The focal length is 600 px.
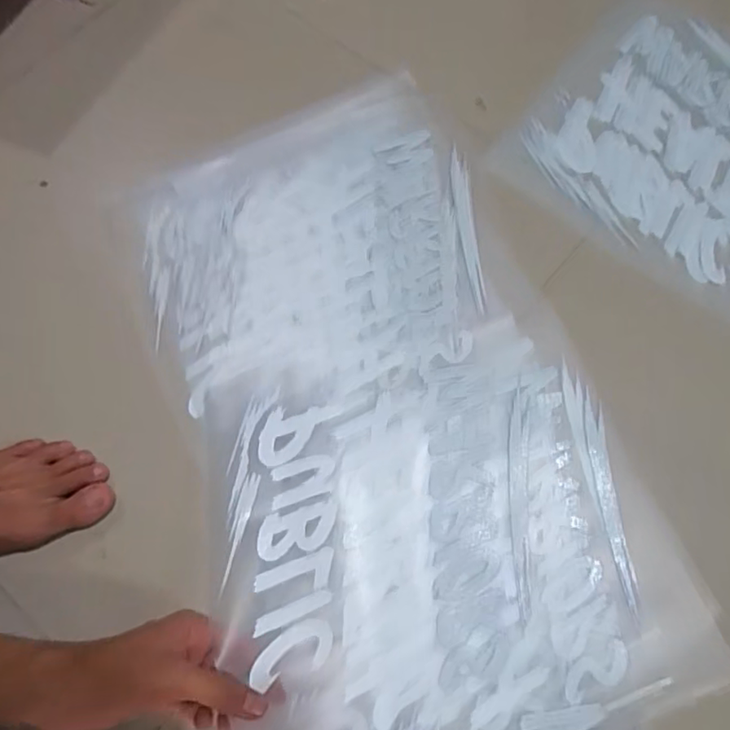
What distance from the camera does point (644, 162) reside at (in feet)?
1.915

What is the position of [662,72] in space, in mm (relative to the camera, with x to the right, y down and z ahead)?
(311, -303, 624)

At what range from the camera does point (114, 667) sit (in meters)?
0.365

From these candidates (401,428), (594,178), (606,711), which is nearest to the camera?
(606,711)

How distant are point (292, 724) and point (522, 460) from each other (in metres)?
0.270

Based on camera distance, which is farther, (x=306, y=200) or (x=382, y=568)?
(x=306, y=200)

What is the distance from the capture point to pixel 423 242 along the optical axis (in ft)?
1.874

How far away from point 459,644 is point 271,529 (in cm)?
16.8

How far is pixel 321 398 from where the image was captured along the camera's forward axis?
20.55 inches

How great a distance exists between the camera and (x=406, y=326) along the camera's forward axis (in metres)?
0.541

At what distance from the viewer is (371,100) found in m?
0.632

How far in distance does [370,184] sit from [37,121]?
37.1 centimetres

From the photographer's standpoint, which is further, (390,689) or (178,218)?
(178,218)

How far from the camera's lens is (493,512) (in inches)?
18.55

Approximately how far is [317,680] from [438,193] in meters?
0.447

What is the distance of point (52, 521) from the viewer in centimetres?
49.0

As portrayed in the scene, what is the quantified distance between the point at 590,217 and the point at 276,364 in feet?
1.077

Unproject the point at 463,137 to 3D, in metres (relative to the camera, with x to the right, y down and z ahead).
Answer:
(0.102, -0.230, 0.620)

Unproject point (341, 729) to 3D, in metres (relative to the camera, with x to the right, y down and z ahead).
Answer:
(-0.017, 0.269, 0.424)

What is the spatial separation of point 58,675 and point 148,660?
0.050 meters

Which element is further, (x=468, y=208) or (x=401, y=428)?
(x=468, y=208)

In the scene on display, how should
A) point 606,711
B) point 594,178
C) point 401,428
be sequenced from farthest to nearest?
point 594,178 > point 401,428 > point 606,711

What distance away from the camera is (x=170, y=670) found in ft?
1.229
